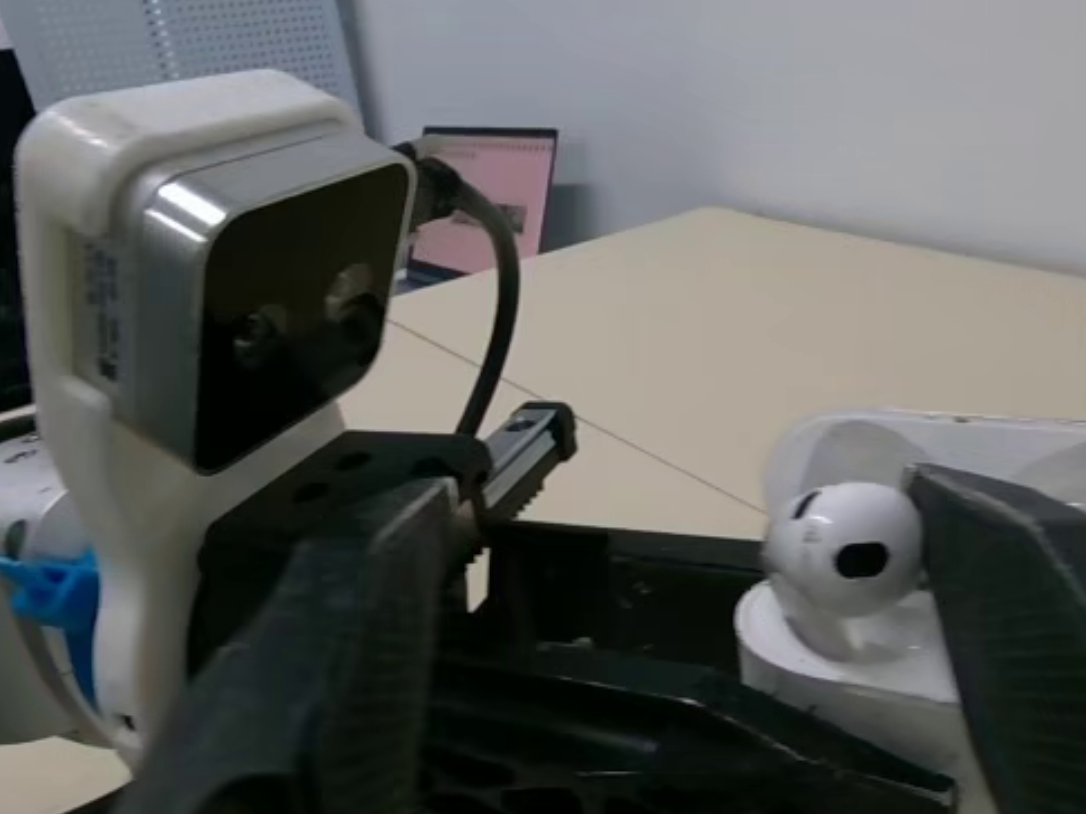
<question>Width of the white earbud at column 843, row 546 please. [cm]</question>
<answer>1.9 cm</answer>
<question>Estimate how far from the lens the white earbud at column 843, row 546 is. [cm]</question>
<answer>9.7 cm</answer>
